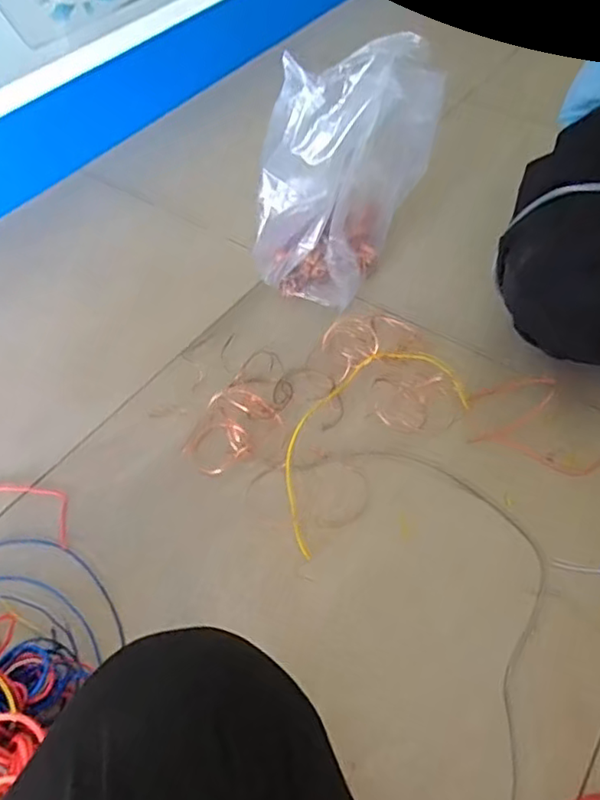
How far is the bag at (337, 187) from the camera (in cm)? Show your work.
Endpoints: (395, 33), (333, 309)
True size ≈ 35.7 cm
Apparent size = √((395 - 333)² + (309 - 33)²) = 283 px
Focal length ≈ 610 px
Depth = focal length · true size / apparent size = 610 · 35.7 / 283 = 77.0 cm
